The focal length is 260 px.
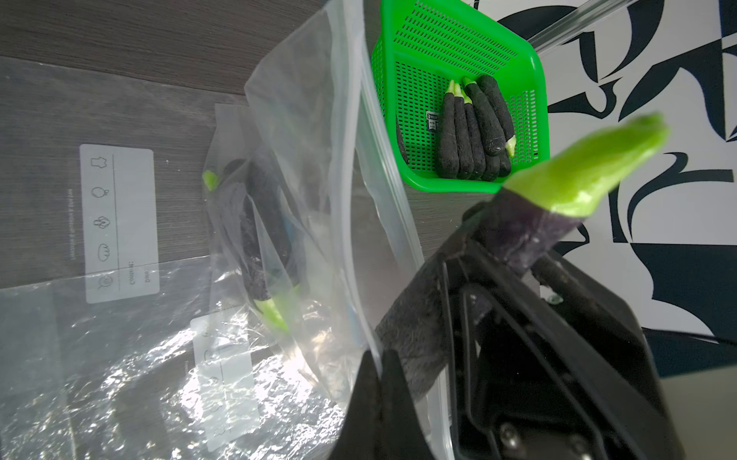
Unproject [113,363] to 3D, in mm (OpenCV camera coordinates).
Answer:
(-246, 125, 242)

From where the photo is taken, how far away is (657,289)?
50.9cm

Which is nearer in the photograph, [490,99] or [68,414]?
[68,414]

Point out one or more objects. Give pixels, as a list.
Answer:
- zip-top bag (303, 159)

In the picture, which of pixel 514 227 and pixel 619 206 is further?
pixel 619 206

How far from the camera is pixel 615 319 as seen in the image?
94 millimetres

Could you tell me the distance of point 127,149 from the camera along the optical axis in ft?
0.83

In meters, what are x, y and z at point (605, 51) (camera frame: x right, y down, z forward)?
(0.494, -0.342, 0.551)

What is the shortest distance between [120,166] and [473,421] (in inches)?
13.61

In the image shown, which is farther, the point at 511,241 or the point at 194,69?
the point at 194,69

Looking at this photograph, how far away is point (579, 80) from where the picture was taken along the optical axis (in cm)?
59.2

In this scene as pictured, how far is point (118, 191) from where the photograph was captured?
9.82 inches

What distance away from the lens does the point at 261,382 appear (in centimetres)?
30.7

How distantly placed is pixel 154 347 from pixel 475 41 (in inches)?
22.74

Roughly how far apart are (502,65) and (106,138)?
59.3 cm

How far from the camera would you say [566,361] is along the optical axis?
0.08 metres

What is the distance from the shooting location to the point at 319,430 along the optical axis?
13.37 inches

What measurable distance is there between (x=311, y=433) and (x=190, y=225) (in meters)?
0.28
